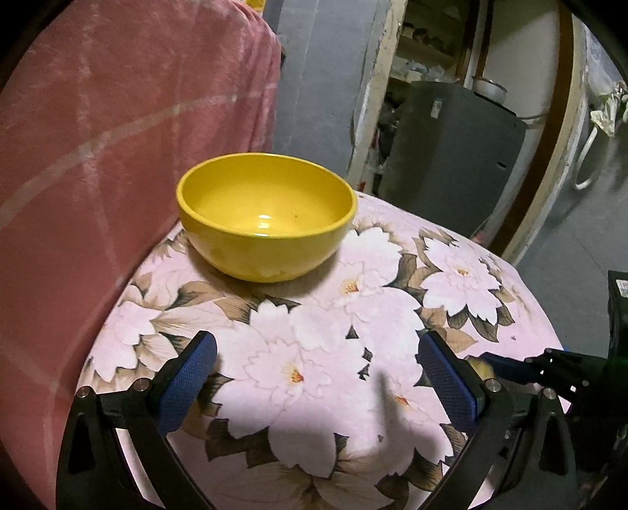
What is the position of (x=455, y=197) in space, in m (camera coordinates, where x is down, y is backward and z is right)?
(-0.314, -0.964, 0.657)

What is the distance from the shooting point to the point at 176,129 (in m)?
0.157

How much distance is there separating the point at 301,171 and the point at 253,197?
0.054 meters

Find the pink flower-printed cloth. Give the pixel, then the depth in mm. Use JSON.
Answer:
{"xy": [393, 314], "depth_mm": 181}

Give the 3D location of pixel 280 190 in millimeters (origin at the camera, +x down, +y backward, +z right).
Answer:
(-75, -234, -35)

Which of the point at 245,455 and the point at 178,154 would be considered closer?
the point at 245,455

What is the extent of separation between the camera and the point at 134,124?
10.4cm

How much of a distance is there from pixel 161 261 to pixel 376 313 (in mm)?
174

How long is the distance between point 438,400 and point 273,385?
4.48 inches

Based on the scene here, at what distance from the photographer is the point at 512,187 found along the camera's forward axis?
2.787ft

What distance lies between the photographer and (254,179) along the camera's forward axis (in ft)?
0.734

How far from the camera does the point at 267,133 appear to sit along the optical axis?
0.399m

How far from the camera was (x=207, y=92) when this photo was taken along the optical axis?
0.175 metres

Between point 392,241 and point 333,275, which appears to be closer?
point 333,275

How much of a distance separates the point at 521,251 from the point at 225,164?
3.335ft

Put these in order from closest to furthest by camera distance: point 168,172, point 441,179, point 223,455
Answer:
point 223,455, point 168,172, point 441,179

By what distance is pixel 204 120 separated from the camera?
192 mm

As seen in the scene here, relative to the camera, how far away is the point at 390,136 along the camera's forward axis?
1298 millimetres

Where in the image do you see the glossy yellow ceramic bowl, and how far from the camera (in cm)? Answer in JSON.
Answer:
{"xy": [267, 216], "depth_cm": 23.7}

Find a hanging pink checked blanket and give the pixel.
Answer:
(118, 137)
